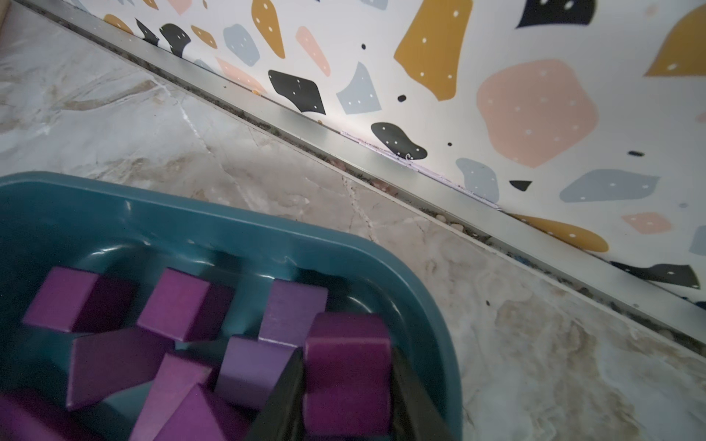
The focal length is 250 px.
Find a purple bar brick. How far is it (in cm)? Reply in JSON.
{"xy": [116, 359], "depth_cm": 13.0}
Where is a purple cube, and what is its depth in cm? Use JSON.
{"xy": [82, 300], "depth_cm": 13.2}
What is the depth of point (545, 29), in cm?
10.5
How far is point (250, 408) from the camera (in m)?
0.123
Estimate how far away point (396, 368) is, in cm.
8.0
